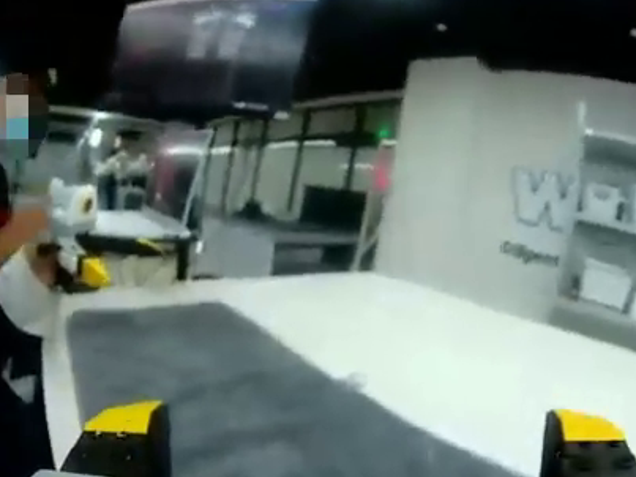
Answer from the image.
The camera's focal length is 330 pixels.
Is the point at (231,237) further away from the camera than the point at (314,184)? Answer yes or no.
No
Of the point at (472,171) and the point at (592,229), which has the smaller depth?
The point at (592,229)
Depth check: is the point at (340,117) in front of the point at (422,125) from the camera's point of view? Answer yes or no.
No
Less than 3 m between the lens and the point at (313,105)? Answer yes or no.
No
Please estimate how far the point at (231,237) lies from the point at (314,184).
2.12 m
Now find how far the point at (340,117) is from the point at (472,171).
2.18 m
